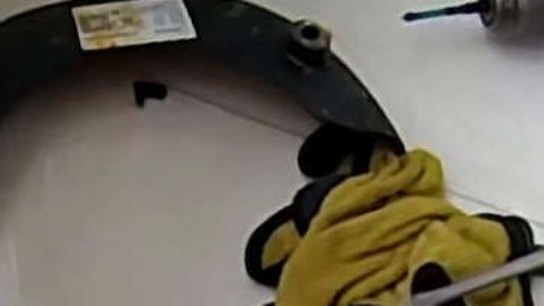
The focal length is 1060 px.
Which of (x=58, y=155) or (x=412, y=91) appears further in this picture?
(x=412, y=91)

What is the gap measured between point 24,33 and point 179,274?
0.540 feet

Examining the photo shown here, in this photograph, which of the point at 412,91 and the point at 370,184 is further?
the point at 412,91

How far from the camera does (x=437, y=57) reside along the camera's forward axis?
66.9 cm

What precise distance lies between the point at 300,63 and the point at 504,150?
0.139 metres

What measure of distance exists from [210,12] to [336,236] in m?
0.156

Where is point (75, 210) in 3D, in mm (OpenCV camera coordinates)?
(-111, 32, 594)

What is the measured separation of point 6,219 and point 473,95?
0.288m

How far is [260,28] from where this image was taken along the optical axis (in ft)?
1.998

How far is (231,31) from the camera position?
0.609m

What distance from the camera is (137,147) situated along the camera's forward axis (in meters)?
0.613

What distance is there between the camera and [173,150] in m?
0.619

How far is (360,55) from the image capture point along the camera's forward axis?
66.6 cm

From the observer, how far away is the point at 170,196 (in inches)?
24.35

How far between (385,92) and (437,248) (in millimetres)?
142

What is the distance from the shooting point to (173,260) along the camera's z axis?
61.8 centimetres

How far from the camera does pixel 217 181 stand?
627 mm

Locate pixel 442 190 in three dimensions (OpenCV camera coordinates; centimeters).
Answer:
(9.6, 2.2, 61.9)

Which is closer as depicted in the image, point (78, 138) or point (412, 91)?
point (78, 138)

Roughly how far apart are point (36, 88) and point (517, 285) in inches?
10.92

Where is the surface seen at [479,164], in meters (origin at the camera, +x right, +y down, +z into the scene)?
(0.120, 0.007, 0.638)
